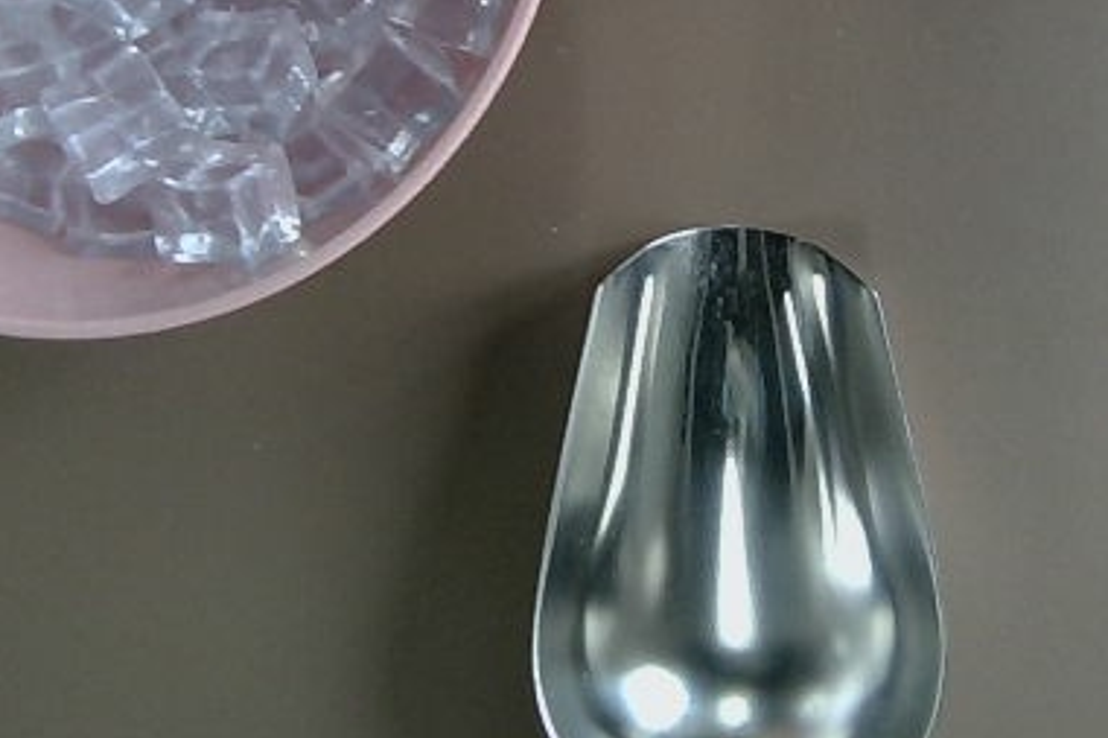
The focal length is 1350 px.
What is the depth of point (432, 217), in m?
0.356
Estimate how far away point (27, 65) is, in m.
0.294
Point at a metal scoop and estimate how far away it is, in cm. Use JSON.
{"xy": [739, 631], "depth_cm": 33.4}
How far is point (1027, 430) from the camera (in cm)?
35.3
